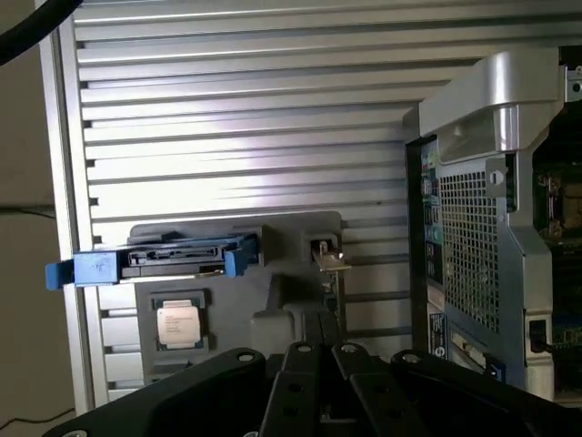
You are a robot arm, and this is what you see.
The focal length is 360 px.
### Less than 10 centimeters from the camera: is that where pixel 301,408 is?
Yes.

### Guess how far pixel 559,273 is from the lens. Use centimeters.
About 36.3 centimeters.

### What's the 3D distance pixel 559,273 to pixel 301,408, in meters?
It comes to 0.397 meters.

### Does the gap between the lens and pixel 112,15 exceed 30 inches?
No.

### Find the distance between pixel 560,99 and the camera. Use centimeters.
Close to 20.6 centimeters.

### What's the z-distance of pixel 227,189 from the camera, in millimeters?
Depth: 373 millimeters.

